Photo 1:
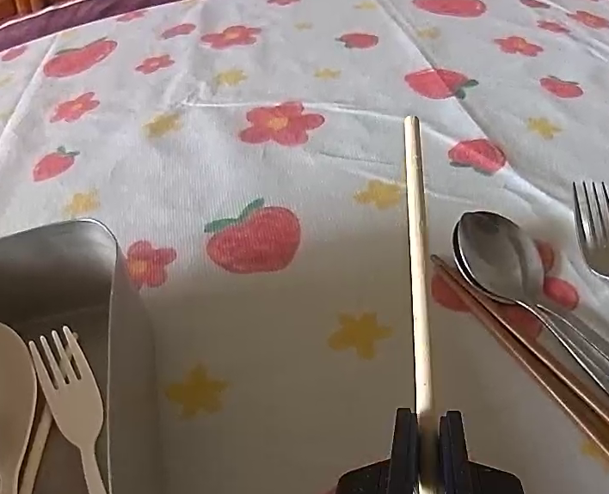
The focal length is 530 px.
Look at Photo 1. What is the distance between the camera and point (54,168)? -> 33.9 centimetres.
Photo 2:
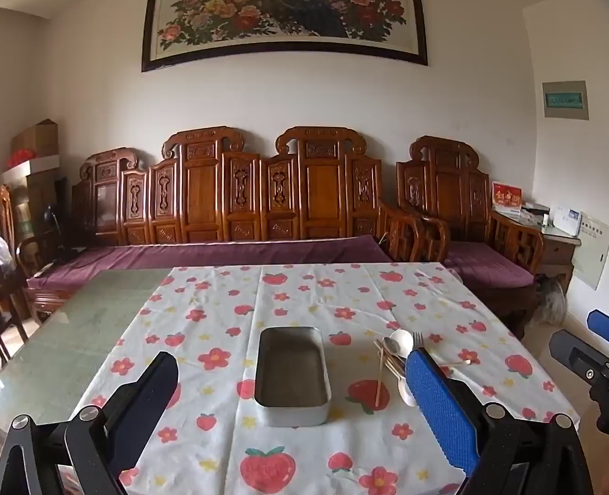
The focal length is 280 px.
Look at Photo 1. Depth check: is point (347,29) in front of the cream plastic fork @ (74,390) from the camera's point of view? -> No.
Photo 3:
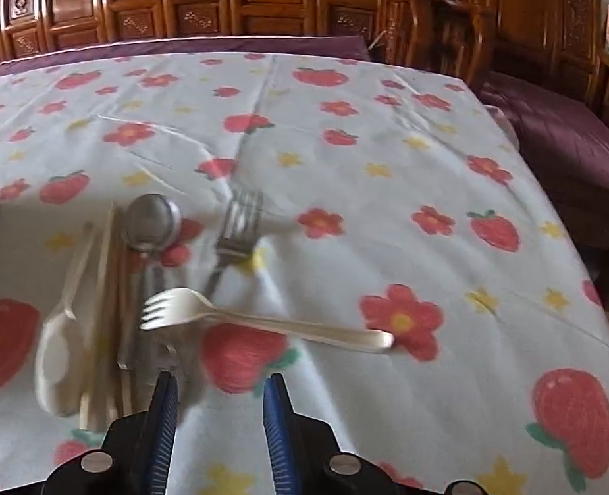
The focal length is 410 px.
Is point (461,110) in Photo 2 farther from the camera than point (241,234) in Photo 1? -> Yes.
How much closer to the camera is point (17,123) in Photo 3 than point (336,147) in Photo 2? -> 113.6 centimetres.
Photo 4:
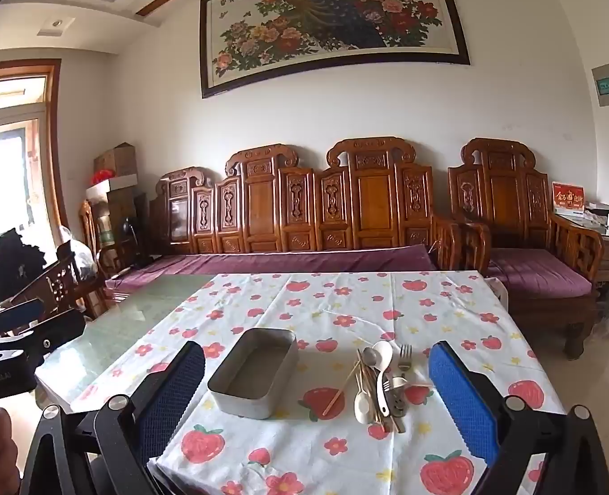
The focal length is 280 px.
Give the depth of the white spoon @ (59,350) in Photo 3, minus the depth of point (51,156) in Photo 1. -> -16.4 centimetres.
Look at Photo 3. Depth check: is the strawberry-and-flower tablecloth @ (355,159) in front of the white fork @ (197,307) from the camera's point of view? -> No.
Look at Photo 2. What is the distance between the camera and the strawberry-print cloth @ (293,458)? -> 33.1 centimetres.
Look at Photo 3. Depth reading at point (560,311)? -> 26.3 centimetres.
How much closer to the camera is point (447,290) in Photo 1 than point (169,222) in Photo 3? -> 4.3 centimetres.
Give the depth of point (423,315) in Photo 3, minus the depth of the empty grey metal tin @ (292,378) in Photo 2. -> -24.5 centimetres.
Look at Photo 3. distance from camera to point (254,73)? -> 54.7 centimetres.
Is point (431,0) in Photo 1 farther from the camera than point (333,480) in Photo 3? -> Yes.
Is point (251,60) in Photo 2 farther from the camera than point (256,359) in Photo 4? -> Yes.
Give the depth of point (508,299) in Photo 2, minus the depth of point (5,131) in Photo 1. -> 74.1 centimetres.
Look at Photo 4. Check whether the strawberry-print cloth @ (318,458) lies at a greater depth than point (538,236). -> No.
